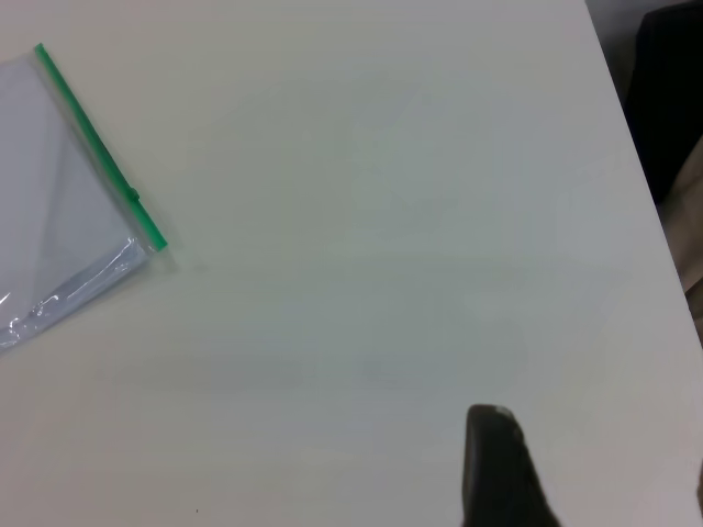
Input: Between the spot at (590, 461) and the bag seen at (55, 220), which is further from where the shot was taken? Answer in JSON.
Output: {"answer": "bag seen at (55, 220)"}
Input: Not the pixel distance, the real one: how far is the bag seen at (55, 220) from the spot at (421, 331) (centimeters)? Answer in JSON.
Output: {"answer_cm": 32.1}
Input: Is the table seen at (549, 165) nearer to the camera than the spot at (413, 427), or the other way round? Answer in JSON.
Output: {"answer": "spot at (413, 427)"}
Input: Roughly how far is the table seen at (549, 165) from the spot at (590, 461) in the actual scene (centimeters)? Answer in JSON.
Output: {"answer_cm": 26.1}
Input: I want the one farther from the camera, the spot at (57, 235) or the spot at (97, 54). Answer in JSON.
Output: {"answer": "spot at (97, 54)"}
